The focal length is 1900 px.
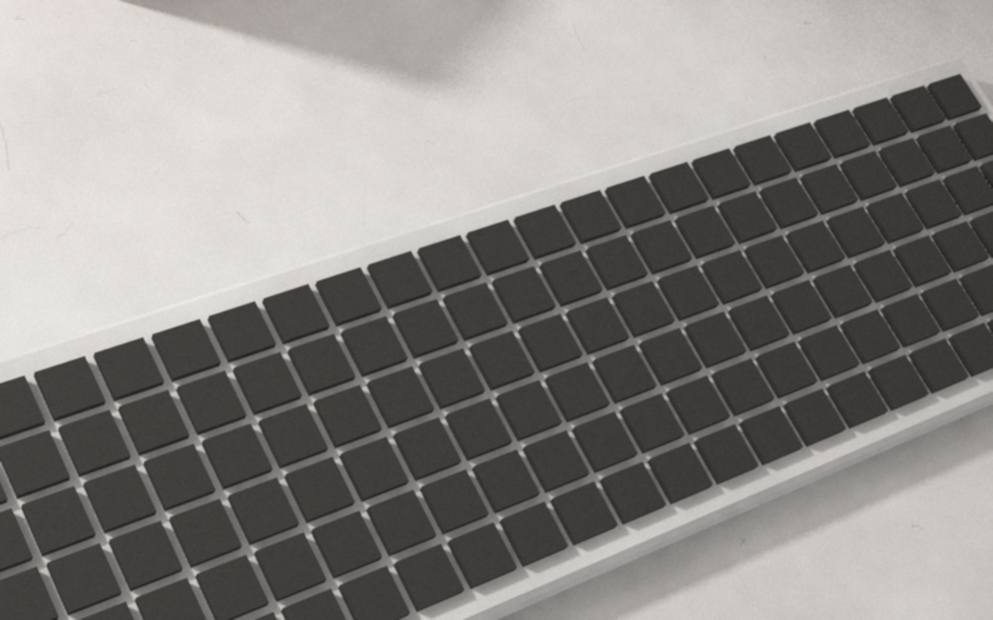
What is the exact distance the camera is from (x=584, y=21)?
0.715 metres

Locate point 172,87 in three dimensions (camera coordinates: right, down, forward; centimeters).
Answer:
(-11.0, -7.6, 64.6)

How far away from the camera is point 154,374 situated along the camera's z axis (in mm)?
576

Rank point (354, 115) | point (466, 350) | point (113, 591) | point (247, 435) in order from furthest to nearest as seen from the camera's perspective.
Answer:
point (354, 115) > point (466, 350) > point (247, 435) > point (113, 591)

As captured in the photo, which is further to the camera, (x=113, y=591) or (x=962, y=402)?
(x=962, y=402)

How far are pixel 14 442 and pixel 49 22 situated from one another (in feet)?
0.539

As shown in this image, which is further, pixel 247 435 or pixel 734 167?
pixel 734 167

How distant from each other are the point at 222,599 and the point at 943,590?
25.0 centimetres

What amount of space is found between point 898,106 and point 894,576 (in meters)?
0.186

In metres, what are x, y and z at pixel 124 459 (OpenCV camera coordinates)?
(-0.110, 0.044, 0.562)

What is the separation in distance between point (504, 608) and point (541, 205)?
0.147 metres

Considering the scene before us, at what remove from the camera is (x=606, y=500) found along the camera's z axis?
0.605m

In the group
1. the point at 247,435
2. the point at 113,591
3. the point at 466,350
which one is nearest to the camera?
the point at 113,591

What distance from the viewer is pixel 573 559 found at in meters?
0.592

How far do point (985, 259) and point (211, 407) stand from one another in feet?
0.971

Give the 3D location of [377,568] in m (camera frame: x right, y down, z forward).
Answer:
(-0.036, 0.078, 0.571)

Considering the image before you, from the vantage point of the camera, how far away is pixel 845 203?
2.258 ft

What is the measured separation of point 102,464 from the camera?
0.558 m

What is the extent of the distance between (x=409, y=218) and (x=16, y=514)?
175 mm

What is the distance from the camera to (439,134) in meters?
0.670

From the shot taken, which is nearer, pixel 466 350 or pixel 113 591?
pixel 113 591

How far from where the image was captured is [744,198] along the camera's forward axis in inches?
26.59

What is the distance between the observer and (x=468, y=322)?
617 millimetres
